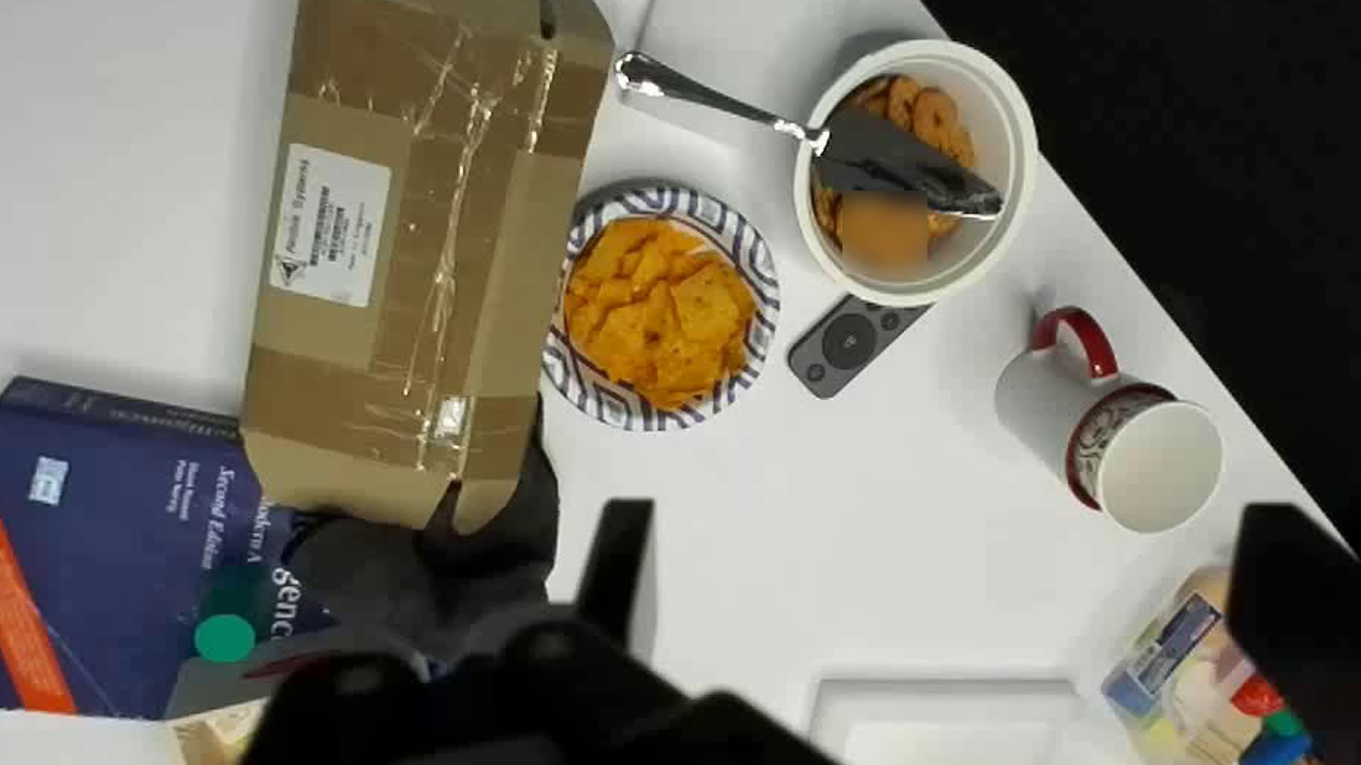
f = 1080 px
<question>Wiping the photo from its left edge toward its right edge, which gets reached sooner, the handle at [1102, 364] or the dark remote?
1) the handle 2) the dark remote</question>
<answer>2</answer>
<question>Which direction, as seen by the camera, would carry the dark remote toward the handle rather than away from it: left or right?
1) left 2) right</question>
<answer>2</answer>
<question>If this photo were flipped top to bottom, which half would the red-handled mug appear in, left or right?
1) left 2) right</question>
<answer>2</answer>
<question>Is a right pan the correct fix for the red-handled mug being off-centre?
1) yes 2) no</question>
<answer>1</answer>
